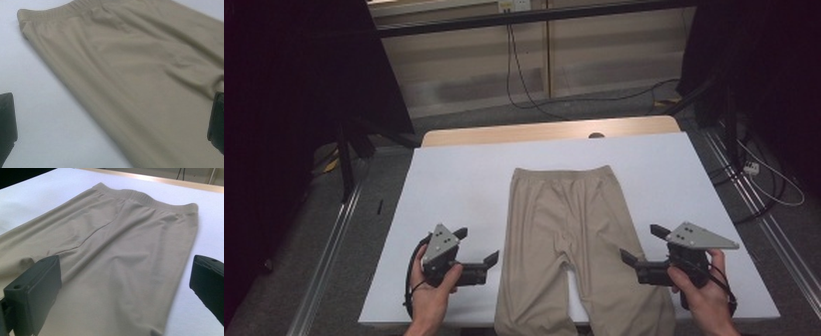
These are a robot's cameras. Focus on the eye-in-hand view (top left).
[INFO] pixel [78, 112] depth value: 20.6 cm
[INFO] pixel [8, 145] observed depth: 8.2 cm
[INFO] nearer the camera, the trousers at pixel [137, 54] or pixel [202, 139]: pixel [202, 139]
